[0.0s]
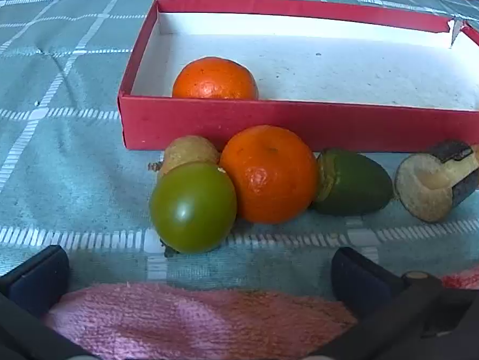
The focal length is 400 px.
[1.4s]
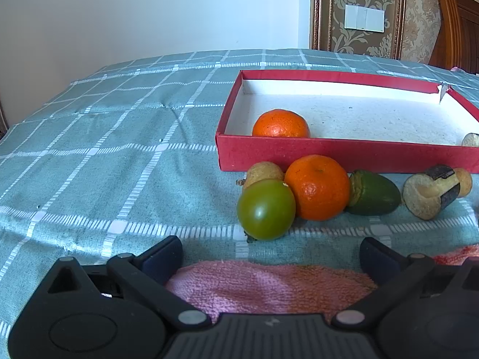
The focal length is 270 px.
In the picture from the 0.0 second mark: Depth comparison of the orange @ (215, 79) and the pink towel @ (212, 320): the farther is the orange.
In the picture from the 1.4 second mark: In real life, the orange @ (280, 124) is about 4.1 cm long.
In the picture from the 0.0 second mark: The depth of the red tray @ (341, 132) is 20.4 cm.
